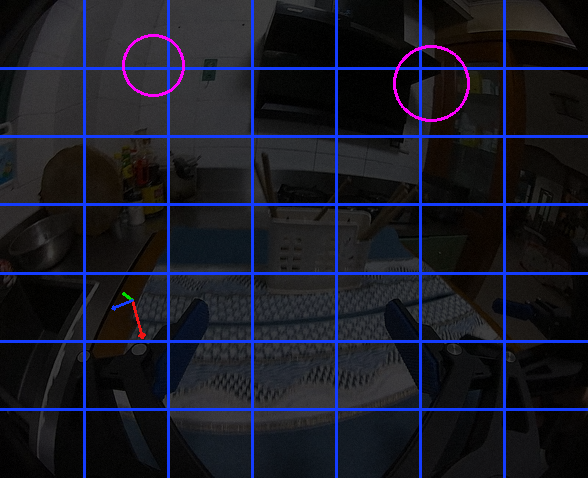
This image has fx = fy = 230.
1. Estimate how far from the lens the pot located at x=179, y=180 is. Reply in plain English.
It's 85.8 cm away.
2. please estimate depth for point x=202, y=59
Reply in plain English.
Close to 80.8 cm.
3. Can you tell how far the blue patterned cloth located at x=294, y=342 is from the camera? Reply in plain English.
Estimated at 31.2 cm.
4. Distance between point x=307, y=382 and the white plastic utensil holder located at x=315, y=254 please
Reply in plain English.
Looks like 21.0 cm.
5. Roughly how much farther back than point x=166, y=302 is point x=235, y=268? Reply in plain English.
Roughly 12.6 cm farther from the camera.
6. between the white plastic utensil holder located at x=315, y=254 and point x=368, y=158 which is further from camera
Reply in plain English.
The more distant is point x=368, y=158.
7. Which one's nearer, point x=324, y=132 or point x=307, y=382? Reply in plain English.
point x=307, y=382
